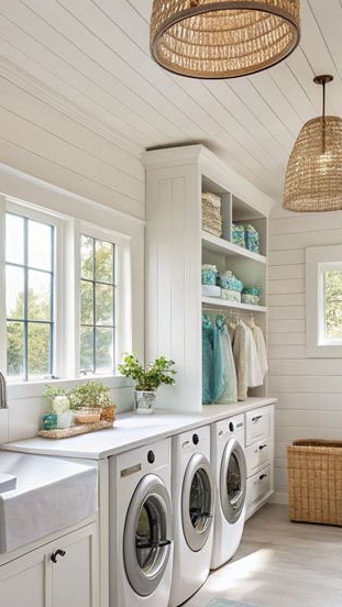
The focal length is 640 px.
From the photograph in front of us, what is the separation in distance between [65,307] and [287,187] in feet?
4.26

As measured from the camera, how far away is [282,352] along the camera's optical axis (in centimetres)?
562

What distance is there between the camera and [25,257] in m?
3.12

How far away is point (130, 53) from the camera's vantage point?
2777 mm

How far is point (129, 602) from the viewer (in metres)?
2.65

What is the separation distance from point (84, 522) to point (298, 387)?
11.2ft

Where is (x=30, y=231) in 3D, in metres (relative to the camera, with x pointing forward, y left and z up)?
(3.16, 0.70, 0.36)

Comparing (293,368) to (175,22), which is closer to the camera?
(175,22)

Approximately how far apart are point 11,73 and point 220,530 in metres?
2.72

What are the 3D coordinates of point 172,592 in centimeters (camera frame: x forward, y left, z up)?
(315, 0, -142)

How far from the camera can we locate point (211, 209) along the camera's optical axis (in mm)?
4313

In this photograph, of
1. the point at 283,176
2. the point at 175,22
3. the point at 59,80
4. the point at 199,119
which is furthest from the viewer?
the point at 283,176

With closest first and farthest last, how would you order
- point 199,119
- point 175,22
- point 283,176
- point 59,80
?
point 175,22
point 59,80
point 199,119
point 283,176

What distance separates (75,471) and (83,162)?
1802 millimetres

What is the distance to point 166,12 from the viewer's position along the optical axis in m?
1.47

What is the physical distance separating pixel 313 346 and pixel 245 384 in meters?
0.92

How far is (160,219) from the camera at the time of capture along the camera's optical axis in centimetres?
412

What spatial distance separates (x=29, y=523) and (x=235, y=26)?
1600mm

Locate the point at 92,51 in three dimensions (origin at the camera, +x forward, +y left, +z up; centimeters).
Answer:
(275, 33, 107)

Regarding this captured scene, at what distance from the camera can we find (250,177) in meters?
4.95

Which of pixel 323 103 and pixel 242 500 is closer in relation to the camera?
pixel 323 103

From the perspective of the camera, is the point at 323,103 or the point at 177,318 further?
the point at 177,318

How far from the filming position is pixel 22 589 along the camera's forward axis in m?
2.07
